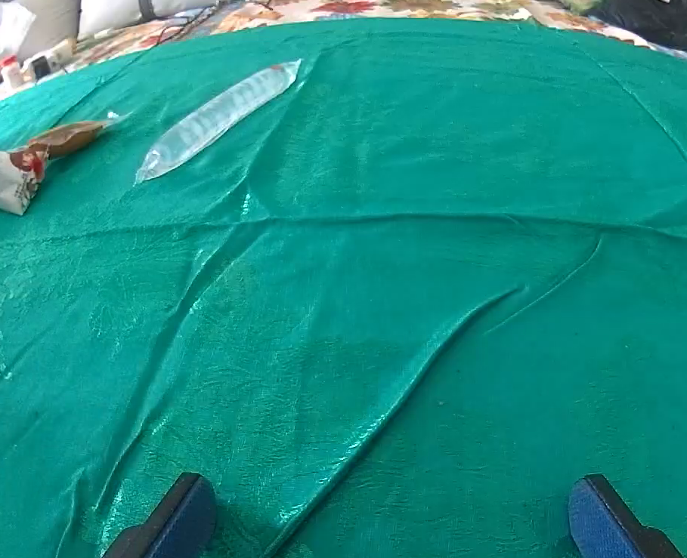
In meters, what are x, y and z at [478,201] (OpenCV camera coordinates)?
(0.056, -0.033, 0.188)

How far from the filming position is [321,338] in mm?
145

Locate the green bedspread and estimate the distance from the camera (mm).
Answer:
(428, 230), 177 mm

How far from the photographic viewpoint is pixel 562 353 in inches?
5.16

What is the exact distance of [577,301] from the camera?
146 mm

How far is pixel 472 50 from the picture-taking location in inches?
13.76

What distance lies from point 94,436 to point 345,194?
0.137 metres

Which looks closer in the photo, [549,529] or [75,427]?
[549,529]

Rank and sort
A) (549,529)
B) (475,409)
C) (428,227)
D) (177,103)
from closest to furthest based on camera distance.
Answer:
(549,529) < (475,409) < (428,227) < (177,103)

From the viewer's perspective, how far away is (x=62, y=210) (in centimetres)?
22.9

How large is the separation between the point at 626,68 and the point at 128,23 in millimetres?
1232

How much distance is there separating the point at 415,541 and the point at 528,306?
0.085 metres

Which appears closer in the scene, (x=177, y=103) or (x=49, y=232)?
(x=49, y=232)

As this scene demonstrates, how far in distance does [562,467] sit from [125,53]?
1.015 meters

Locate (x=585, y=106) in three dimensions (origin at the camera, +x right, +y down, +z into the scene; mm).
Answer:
(154, -121, 265)

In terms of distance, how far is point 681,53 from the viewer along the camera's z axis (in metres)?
0.687

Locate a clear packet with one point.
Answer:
[221,112]

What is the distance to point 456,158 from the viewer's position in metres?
0.215

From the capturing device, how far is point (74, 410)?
134 millimetres
